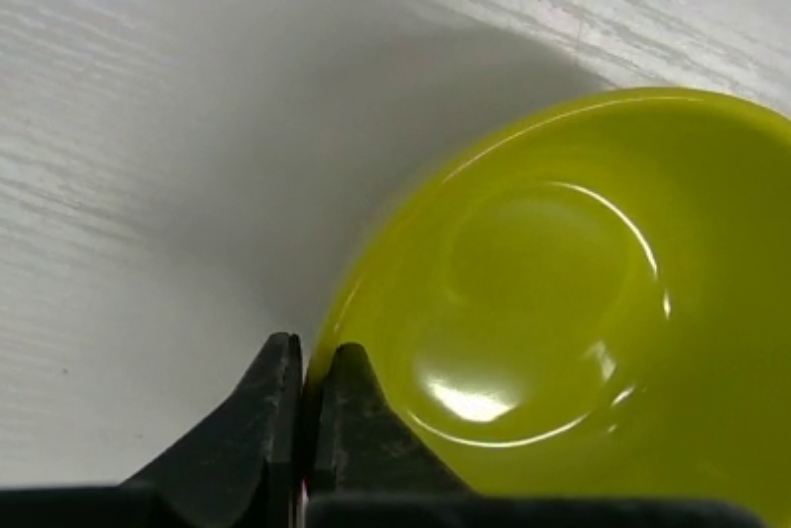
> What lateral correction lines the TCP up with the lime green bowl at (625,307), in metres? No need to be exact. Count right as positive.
+0.07
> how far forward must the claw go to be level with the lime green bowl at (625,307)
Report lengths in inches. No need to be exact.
1
